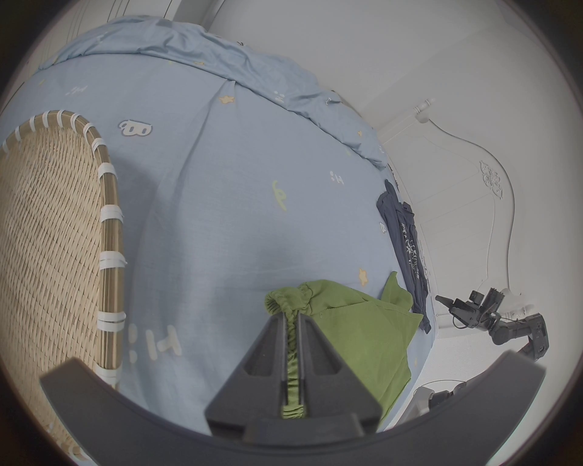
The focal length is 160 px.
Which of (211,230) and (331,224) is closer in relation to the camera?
(211,230)

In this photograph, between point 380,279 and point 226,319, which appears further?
point 380,279

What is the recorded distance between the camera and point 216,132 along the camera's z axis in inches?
8.06

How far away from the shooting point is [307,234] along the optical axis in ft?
0.791

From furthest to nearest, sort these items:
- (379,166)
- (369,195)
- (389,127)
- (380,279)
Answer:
(389,127), (379,166), (369,195), (380,279)

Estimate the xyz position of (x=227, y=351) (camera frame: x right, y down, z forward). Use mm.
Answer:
(-61, 113, 123)

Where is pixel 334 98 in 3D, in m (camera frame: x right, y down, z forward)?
(0.175, -0.549, 0.508)

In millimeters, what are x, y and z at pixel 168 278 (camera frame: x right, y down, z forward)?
(-110, 40, 117)

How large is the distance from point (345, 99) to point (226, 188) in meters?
1.654

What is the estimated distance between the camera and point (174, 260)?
0.125m

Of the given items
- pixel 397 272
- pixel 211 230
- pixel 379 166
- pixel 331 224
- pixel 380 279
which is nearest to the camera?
pixel 211 230

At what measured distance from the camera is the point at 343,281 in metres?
0.256

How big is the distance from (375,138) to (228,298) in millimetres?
924

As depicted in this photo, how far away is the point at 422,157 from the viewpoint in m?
0.767

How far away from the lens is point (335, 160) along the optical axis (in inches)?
16.37

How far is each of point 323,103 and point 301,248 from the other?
0.518 metres

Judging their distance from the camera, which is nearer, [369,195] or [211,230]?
[211,230]

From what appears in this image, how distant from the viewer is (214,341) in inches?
4.72

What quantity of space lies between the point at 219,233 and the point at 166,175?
0.094 m

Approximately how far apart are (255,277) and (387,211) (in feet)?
1.647

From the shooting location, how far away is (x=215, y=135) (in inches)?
7.94

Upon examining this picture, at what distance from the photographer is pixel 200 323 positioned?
0.391ft

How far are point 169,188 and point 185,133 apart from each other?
97mm
